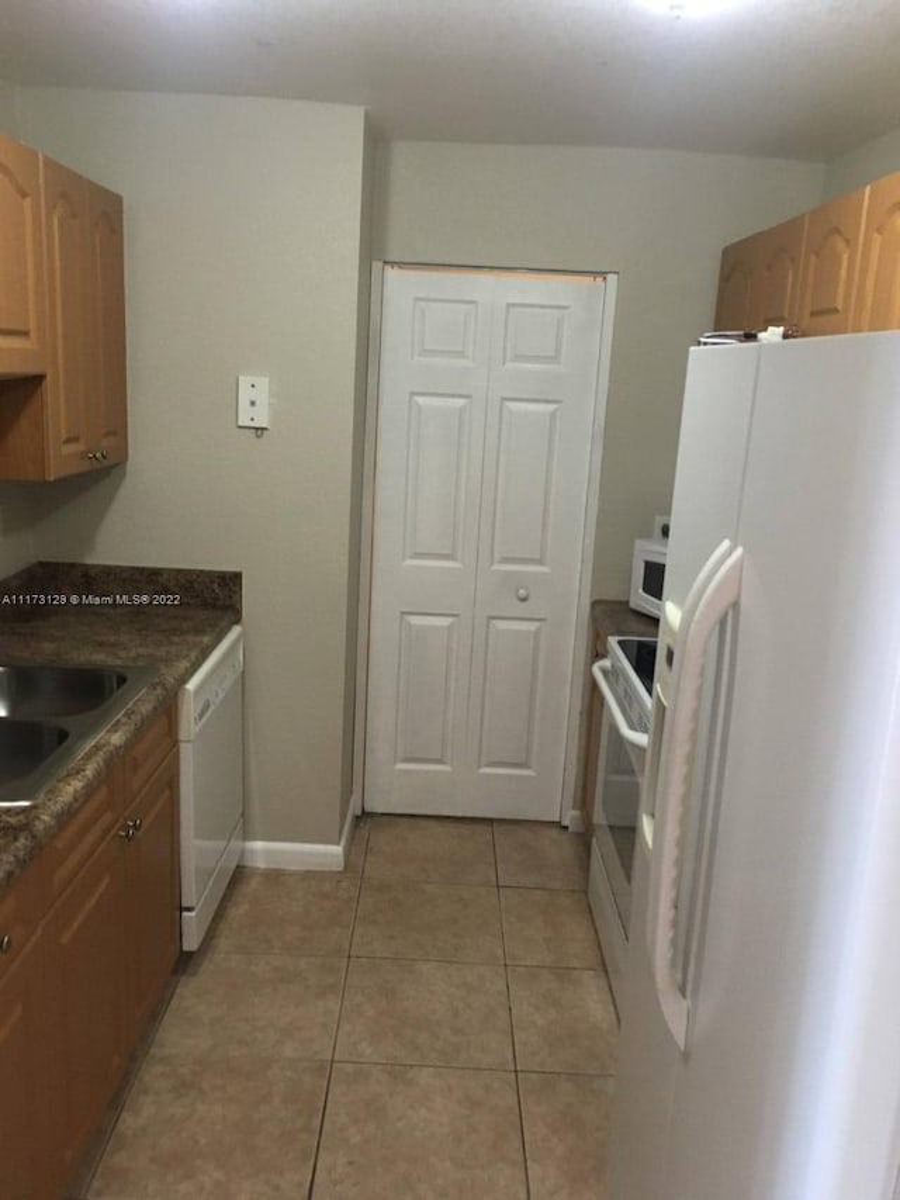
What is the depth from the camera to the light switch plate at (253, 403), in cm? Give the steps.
Opposite edges: (253, 376), (253, 430)
Actual size across the view ≈ 16.0 cm
Size in the image = 430 − 376 = 54 px
Focal length ≈ 960 px
Distance from the camera = focal length × actual size ÷ size in the image = 960 × 16.0 ÷ 54 = 284.4 cm
